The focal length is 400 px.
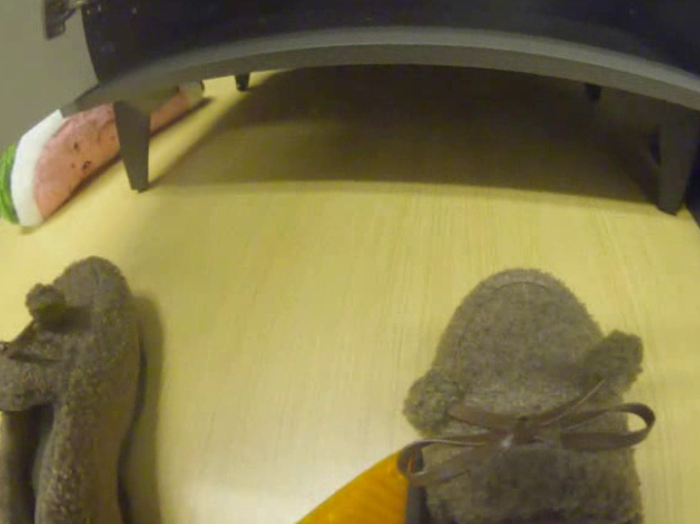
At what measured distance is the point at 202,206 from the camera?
29.8 cm

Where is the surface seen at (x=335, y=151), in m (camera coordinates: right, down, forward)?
(-0.016, -0.109, 0.331)

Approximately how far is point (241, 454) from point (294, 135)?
30.8cm

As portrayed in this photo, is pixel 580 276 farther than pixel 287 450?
Yes

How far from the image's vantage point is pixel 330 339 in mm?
208

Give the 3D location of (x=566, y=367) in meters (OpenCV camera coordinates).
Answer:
(0.074, 0.041, 0.115)

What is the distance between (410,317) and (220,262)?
0.439 feet

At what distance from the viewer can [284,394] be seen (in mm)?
190

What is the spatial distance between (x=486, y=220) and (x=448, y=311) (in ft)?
0.289

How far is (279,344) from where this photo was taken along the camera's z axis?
0.210m

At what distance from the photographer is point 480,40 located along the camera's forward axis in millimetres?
199

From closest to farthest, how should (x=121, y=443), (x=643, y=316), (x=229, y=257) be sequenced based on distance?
(x=121, y=443), (x=643, y=316), (x=229, y=257)

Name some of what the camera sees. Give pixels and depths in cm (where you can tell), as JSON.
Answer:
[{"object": "watermelon-slice toy", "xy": [68, 163]}, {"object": "wooden floor", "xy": [312, 248], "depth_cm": 25.5}, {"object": "fuzzy brown slipper", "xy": [524, 399], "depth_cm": 11.0}]

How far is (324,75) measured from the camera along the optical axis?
0.477 metres

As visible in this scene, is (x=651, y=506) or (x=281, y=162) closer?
(x=651, y=506)

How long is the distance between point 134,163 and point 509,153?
33.8 centimetres

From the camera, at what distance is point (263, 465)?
0.542 feet

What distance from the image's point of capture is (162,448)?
176 mm
